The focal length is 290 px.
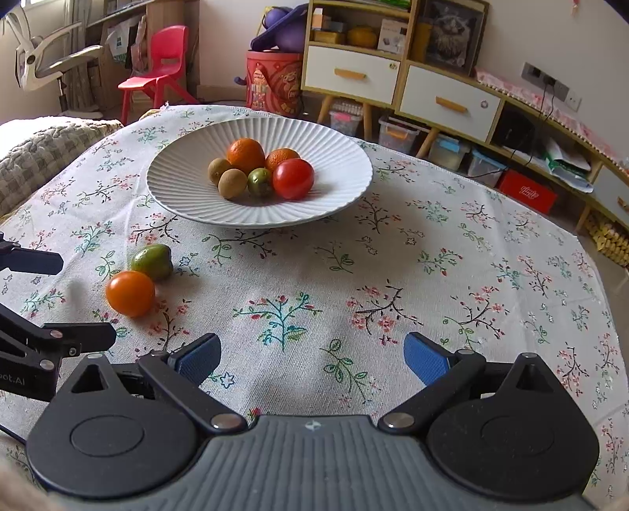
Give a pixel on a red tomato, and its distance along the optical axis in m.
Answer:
(293, 178), 0.235 m

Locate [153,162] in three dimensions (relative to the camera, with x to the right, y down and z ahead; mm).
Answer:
(-149, -98, 234)

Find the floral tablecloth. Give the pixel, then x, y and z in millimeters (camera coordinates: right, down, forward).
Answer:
(472,256), at (157, -11, 257)

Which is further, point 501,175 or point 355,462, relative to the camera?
point 501,175

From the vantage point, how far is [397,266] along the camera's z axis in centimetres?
23.3

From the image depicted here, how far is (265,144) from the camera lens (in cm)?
30.8

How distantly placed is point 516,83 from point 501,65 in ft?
0.328

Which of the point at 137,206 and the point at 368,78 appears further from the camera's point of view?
the point at 368,78

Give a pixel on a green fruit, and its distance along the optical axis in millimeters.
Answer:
(151, 261), 182 millimeters

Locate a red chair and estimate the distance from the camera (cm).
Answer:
(165, 63), 107.8 cm

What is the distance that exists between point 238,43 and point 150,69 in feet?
1.608

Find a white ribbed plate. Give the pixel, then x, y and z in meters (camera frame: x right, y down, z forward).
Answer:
[334,157], at (0.023, -0.112, 0.285)

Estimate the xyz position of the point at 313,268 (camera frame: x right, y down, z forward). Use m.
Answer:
(0.001, 0.001, 0.217)

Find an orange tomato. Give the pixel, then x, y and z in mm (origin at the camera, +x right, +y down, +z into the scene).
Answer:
(130,293), at (-116, 17, 161)

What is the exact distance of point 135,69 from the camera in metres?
1.092

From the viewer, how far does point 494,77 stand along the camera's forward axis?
78.2 centimetres

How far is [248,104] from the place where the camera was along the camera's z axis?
1155 mm

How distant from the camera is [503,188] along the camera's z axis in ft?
3.316

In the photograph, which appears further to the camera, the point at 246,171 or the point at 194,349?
the point at 246,171

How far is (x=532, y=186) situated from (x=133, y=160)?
133.2cm

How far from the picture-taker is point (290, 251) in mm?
227

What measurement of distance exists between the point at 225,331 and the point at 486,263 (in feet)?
0.797

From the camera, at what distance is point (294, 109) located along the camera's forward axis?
1179 mm
